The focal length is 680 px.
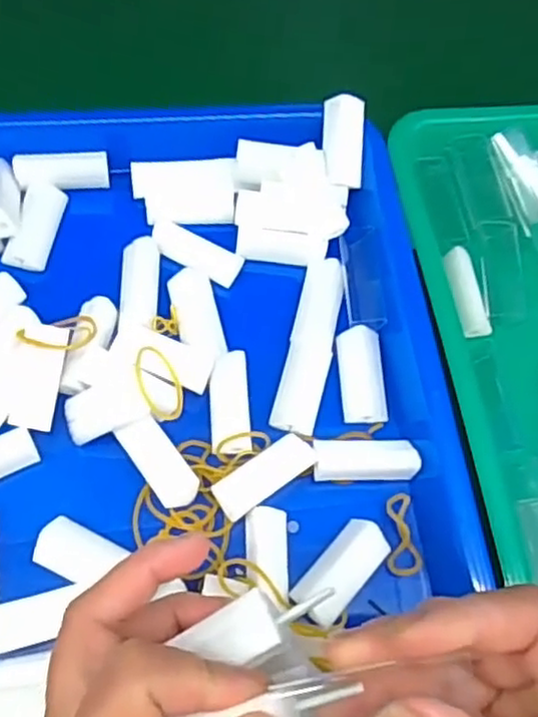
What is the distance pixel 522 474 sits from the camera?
0.305 m

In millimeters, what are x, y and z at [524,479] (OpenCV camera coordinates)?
(114, 54, 304)

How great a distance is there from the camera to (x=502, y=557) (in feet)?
0.937

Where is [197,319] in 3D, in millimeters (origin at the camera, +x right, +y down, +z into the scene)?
(-35, -19, 336)

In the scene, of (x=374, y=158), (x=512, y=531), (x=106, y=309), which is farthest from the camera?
(x=374, y=158)

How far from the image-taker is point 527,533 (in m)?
0.290

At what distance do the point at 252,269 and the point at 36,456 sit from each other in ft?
0.455

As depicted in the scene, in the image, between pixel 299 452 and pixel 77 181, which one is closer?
pixel 299 452

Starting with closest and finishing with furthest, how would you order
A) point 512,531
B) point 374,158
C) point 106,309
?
point 512,531
point 106,309
point 374,158

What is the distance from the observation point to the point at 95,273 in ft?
1.152

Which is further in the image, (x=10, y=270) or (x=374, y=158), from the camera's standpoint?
(x=374, y=158)

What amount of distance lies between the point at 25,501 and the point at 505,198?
0.942 feet

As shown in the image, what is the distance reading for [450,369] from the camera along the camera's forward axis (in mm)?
317

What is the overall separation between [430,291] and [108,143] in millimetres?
184

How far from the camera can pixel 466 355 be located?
0.324 m

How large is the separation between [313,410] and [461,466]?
0.072m

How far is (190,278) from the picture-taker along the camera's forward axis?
342 millimetres

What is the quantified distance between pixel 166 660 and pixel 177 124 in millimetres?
281

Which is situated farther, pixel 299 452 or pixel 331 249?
pixel 331 249

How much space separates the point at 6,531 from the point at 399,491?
6.82 inches

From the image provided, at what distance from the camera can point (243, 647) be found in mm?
199

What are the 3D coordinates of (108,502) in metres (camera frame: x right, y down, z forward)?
(-0.070, 0.063, 0.298)

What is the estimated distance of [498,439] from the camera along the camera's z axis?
12.26 inches
